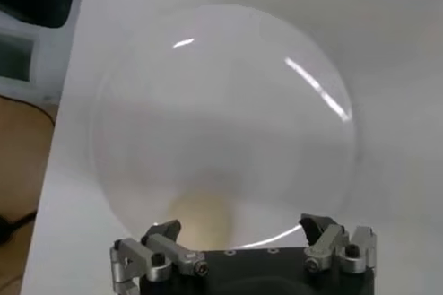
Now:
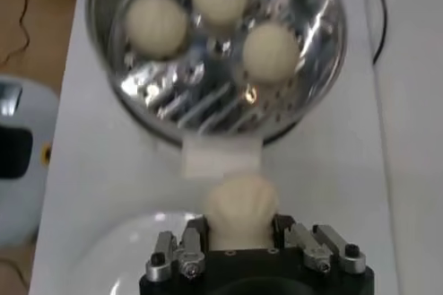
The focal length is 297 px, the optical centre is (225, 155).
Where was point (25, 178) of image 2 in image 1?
[63, 28]
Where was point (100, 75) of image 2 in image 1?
out of view
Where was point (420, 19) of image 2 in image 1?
out of view
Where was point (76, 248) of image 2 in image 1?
[125, 41]
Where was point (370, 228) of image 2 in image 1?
out of view
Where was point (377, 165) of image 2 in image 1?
out of view
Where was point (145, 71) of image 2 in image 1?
out of view
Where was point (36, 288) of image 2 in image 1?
[75, 76]
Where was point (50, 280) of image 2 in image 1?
[92, 71]
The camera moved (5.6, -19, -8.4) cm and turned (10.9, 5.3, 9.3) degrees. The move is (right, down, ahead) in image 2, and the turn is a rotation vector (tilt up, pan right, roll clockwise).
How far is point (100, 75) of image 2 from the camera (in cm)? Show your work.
Same point in image 1: out of view, so can't triangulate
Estimated depth ≈ 52.8 cm
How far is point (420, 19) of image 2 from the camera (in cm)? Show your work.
Same point in image 1: out of view, so can't triangulate
Estimated depth ≈ 65.7 cm
